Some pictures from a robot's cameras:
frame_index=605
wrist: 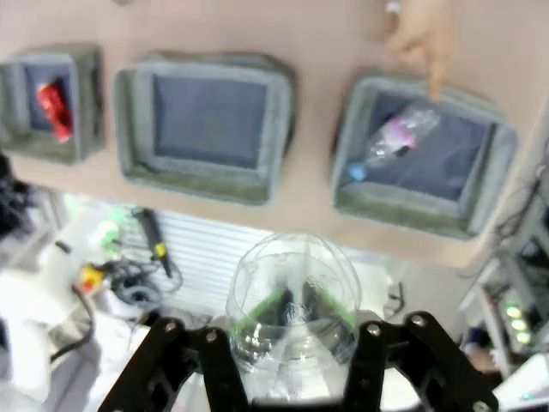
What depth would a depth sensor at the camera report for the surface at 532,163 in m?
Approx. 1.3 metres.
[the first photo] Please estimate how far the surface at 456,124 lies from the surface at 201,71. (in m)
Approx. 0.4 metres.
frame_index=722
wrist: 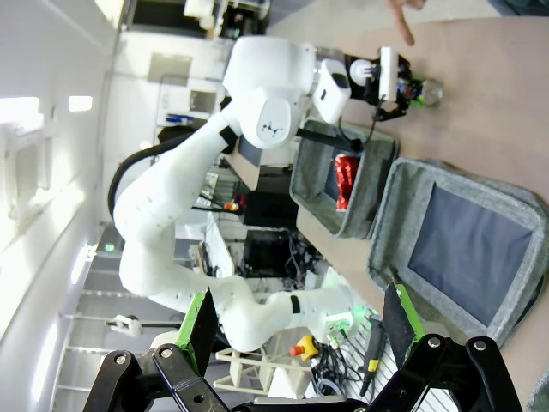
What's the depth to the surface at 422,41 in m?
Approx. 0.5 metres.
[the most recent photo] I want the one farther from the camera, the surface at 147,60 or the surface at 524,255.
The surface at 147,60.
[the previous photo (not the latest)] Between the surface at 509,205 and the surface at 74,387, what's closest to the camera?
The surface at 509,205.
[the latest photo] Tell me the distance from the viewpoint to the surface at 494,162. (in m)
Approx. 0.4 metres.
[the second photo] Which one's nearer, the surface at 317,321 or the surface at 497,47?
The surface at 497,47.
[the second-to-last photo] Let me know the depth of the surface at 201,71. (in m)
Approx. 0.5 metres.
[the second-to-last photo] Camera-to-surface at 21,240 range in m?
Approx. 2.2 metres.
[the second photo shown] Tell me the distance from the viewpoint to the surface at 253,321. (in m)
Approx. 0.8 metres.
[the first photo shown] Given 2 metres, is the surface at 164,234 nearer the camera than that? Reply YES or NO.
YES.
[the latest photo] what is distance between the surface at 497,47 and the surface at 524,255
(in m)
Approx. 0.3 metres.
